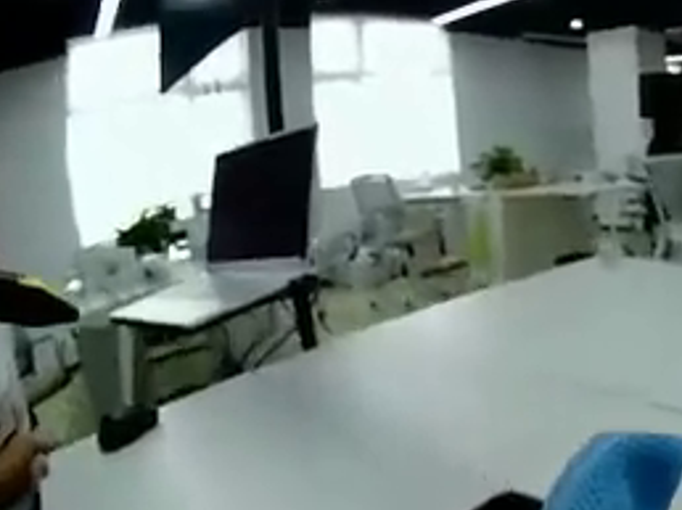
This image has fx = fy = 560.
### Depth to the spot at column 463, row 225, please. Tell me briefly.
453 cm, roughly.

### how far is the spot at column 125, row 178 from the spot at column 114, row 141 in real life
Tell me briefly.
roughly 33 cm

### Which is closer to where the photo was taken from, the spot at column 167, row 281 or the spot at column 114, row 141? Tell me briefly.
The spot at column 167, row 281 is in front.

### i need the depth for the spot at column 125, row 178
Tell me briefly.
The spot at column 125, row 178 sits about 444 cm away.

